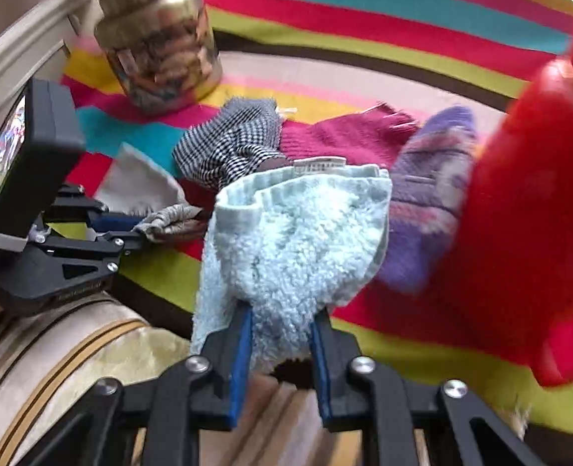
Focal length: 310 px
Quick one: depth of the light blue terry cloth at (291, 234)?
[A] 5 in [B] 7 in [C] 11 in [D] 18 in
[A]
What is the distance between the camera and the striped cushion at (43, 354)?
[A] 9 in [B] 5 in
[B]
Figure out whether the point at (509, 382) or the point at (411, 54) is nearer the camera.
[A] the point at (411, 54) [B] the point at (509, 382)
[B]
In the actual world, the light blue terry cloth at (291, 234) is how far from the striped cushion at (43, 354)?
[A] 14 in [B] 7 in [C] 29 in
[B]
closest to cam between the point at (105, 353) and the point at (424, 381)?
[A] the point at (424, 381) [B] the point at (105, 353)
[B]
